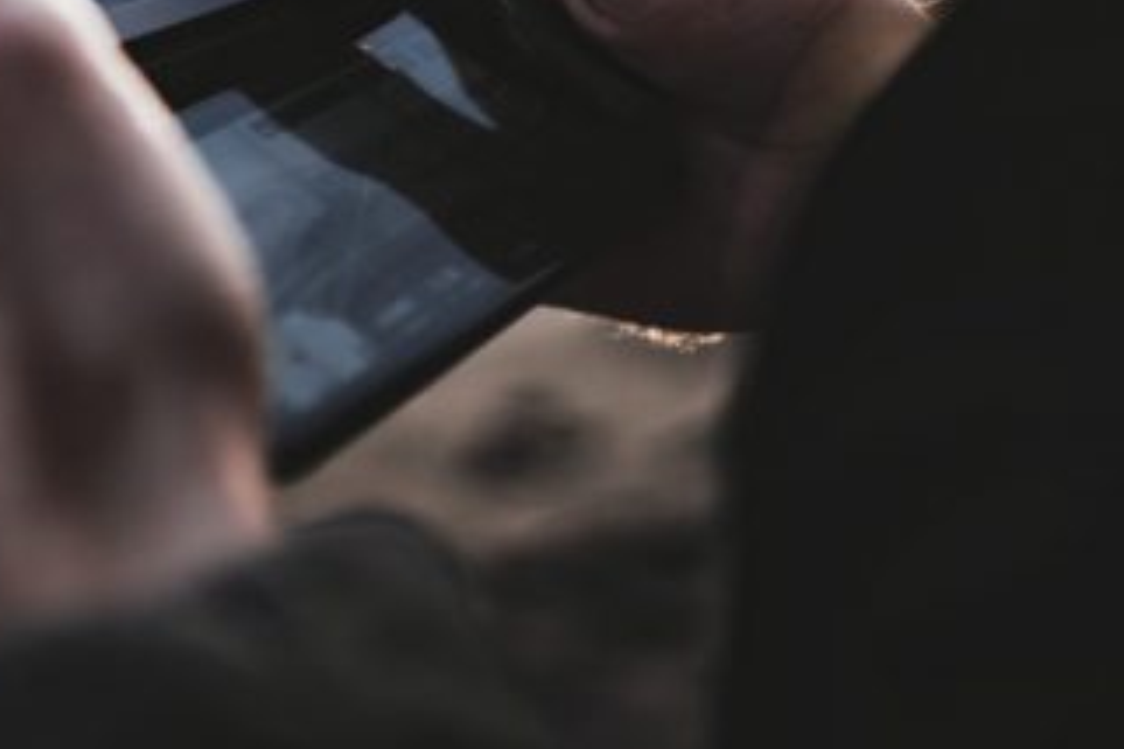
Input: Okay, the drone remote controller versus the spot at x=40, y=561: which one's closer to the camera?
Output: spot at x=40, y=561
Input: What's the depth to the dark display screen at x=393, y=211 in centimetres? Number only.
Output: 47.1
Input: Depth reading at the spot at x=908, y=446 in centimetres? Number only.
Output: 29.4
